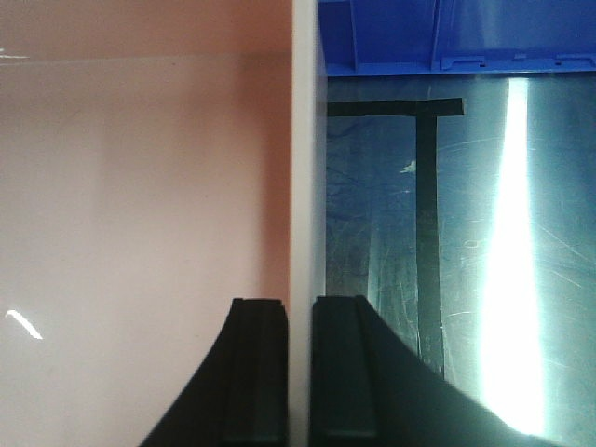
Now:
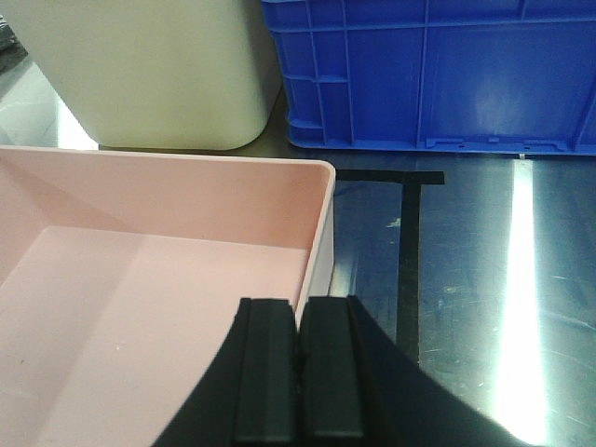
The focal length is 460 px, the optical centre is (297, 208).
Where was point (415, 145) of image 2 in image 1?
[430, 67]
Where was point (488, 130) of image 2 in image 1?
[514, 44]
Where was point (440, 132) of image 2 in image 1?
[459, 51]
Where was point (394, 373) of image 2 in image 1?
on the gripper
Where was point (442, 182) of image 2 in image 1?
[461, 112]
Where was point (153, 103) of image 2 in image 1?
hidden
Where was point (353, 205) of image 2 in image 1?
[361, 147]
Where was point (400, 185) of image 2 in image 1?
[414, 119]
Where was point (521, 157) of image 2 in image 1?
[551, 76]
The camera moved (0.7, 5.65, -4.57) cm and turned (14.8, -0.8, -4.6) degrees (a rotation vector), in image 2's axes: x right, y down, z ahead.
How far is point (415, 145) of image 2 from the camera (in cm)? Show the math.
In image 1: (430, 67)
Lens distortion: small
With the camera's turn undone = (430, 67) rotated by (-14.8, 0.8, 4.6) degrees = (437, 200)
Parallax in y = 200 - 145 = 55 px
Pixels from centre = 200 - 208 = -8 px
Depth = (focal length · move down - pixels from centre · move ahead) / parallax = (460 · 5.65 - (-8) · (-4.57)) / 55 = (2599 - 36.56) / 55 = 2562.44 / 55 = 46.6 cm
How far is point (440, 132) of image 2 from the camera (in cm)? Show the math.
In image 1: (459, 51)
Lens distortion: small
With the camera's turn undone = (459, 51) rotated by (-14.8, 0.8, 4.6) degrees = (465, 188)
Parallax in y = 188 - 132 = 56 px
Pixels from centre = 188 - 208 = -20 px
Depth = (focal length · move down - pixels from centre · move ahead) / parallax = (460 · 5.65 - (-20) · (-4.57)) / 56 = (2599 - 91.4) / 56 = 2507.6 / 56 = 44.8 cm
